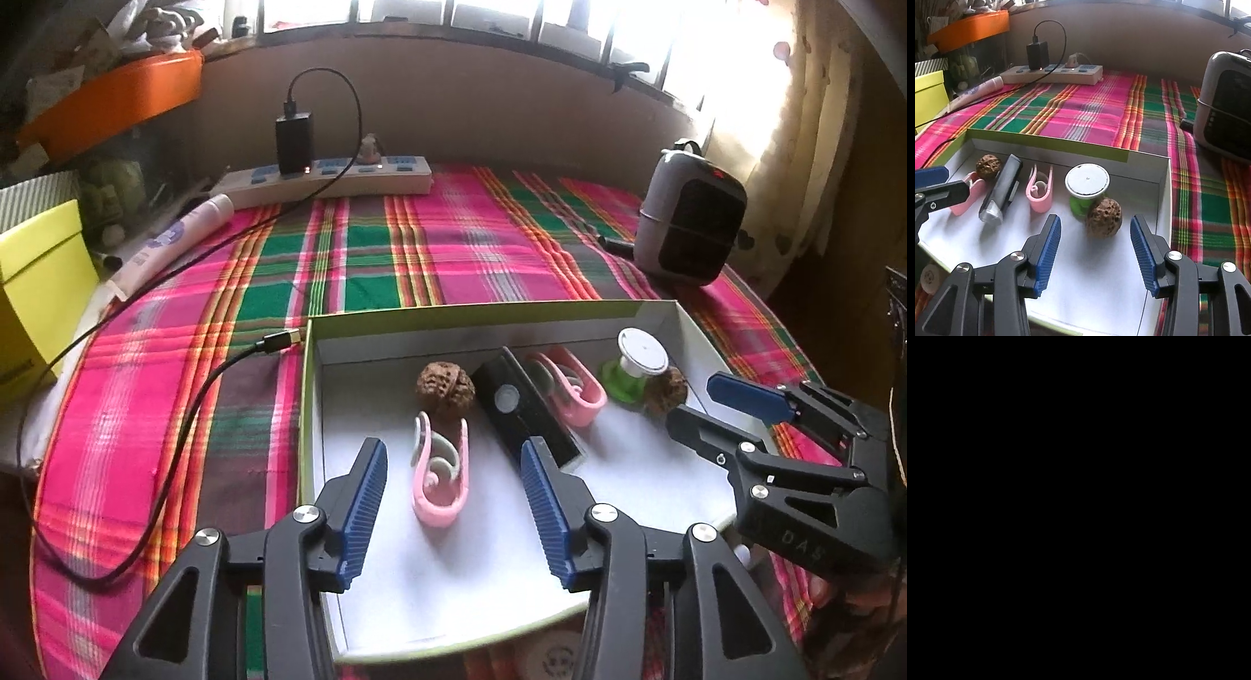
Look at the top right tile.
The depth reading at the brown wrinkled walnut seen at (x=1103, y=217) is 130 millimeters.
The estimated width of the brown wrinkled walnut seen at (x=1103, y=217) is 27 millimeters.
